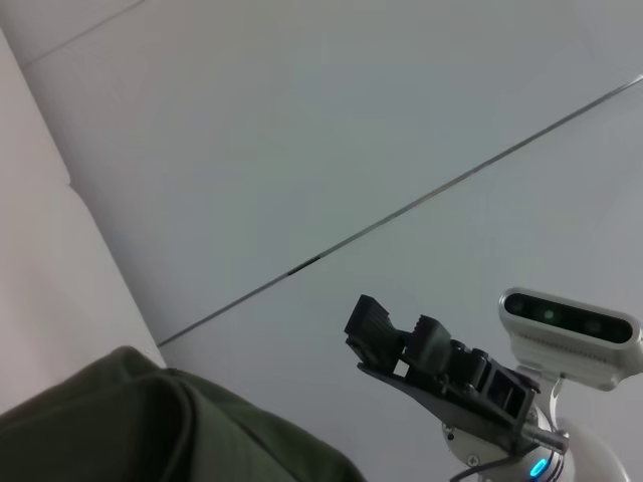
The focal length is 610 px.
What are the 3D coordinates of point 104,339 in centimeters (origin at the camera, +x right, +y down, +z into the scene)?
(-18.6, 8.4, 54.5)

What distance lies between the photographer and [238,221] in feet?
2.417

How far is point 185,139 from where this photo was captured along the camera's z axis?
2.472ft

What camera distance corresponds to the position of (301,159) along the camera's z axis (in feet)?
2.435

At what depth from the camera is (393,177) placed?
733 millimetres

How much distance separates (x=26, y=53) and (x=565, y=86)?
0.664 metres

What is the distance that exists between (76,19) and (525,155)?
579 mm

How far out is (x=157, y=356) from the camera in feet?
2.157

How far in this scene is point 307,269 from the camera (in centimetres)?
72.4

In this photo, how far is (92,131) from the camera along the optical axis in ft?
2.496

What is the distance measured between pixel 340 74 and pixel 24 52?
0.398m

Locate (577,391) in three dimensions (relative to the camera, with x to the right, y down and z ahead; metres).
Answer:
(0.291, 0.163, 0.687)

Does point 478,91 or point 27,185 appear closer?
point 27,185

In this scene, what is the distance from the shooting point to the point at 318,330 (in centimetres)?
71.3

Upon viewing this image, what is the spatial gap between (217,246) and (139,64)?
0.824 feet

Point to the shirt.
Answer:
(121,423)

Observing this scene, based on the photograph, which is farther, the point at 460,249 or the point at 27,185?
the point at 460,249
